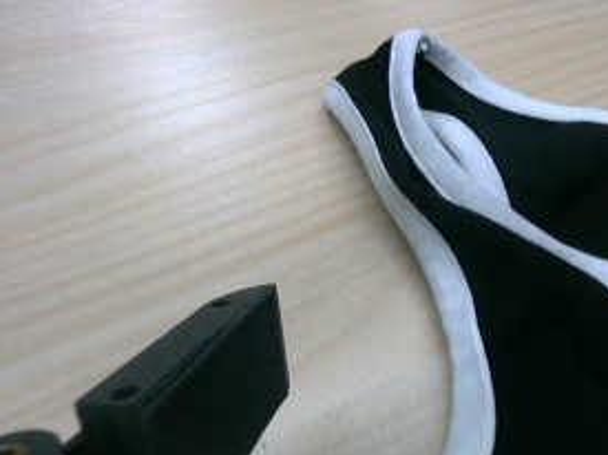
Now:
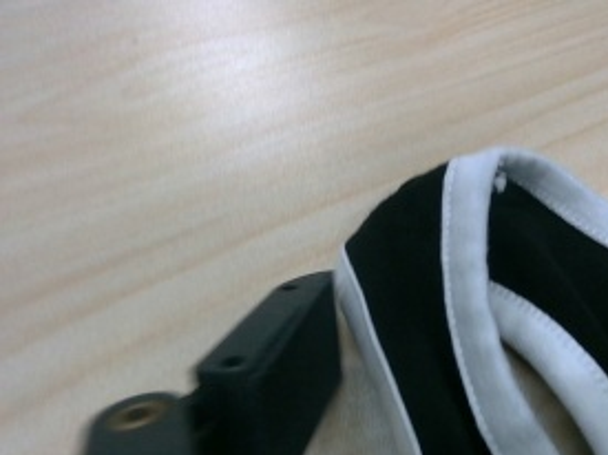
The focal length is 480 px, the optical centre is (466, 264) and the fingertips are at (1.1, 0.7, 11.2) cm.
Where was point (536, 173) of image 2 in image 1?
[448, 58]
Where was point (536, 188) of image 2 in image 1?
[449, 71]
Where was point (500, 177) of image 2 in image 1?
[422, 43]
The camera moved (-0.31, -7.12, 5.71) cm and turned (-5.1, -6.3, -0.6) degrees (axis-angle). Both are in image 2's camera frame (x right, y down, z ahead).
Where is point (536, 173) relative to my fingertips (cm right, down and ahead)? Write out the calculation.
In image 1: (448, 58)
Lens distortion: small
Without the rotation = (448, 58) rotated by (5.1, 6.3, 0.6) degrees = (504, 5)
Parallax in y = 5 - 173 = -168 px
Pixels from centre = 5 - 264 = -259 px
Depth = (focal length * move down - pixels from centre * move ahead) / parallax = (480 * (-7.12) - (-259) * 5.71) / (-168) = (-3417.6 - (-1478.89)) / (-168) = -1938.71 / (-168) = 11.5 cm
Right of the camera = (x - centre x) * depth / focal length = (536 - 466) * 11.5 / 480 = 1.7 cm
Down from the camera = (y - centre y) * depth / focal length = (173 - 264) * 11.5 / 480 = -2.2 cm
From the fingertips = (right, down, depth) - fingertips = (1.7, -2.2, 11.5) - (1.1, 0.7, 11.2) = (0.6, -2.9, 0.3) cm
Between the fingers? no
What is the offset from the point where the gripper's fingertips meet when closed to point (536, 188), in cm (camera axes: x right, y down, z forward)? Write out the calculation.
In image 1: (449, 71)
Lens distortion: small
Without the rotation = (449, 71) rotated by (5.1, 6.3, 0.6) degrees = (505, 19)
Parallax in y = 19 - 188 = -169 px
Pixels from centre = 19 - 264 = -245 px
Depth = (focal length * move down - pixels from centre * move ahead) / parallax = (480 * (-7.12) - (-245) * 5.71) / (-169) = (-3417.6 - (-1398.95)) / (-169) = -2018.65 / (-169) = 11.9 cm
Right of the camera = (x - centre x) * depth / focal length = (536 - 466) * 11.9 / 480 = 1.7 cm
Down from the camera = (y - centre y) * depth / focal length = (188 - 264) * 11.9 / 480 = -1.9 cm
From the fingertips = (right, down, depth) - fingertips = (1.7, -1.9, 11.9) - (1.1, 0.7, 11.2) = (0.6, -2.6, 0.7) cm
Between the fingers? no
